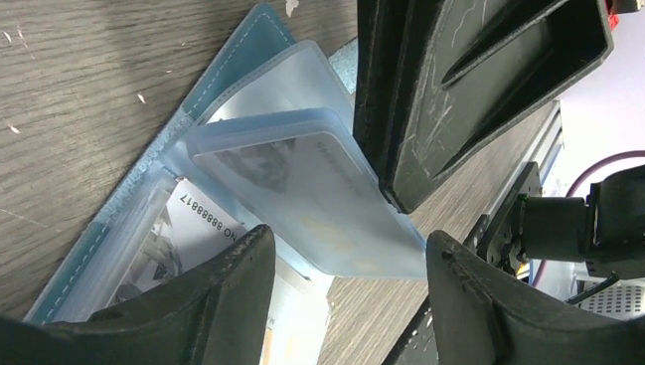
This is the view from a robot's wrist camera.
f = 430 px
**Find the distance between the grey printed credit card at (282,158) and the camera. Tell me briefly.**
12.0 cm, roughly.

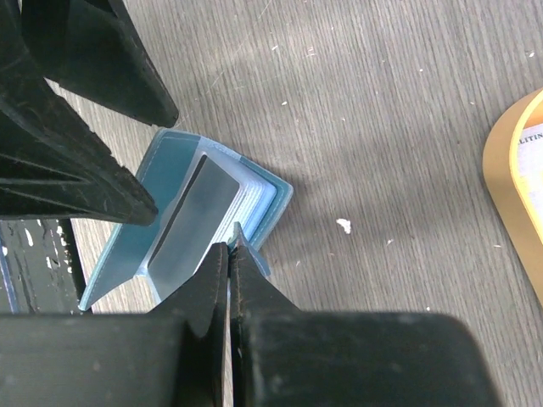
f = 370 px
**Find the distance between the dish at (509,195) and the camera. Tell me briefly.**
18.1 cm, roughly.

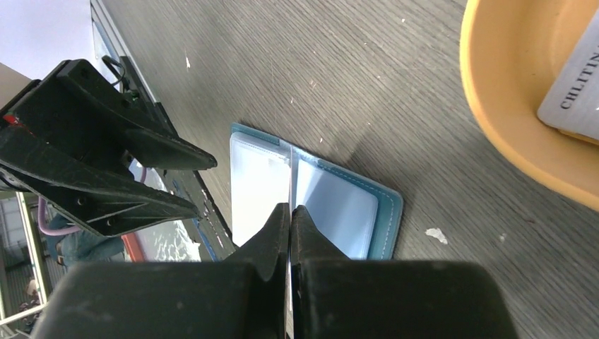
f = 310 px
**Find the distance between the card holder at (339,205) and the camera. Tell me briefly.**
17.6 cm, roughly.

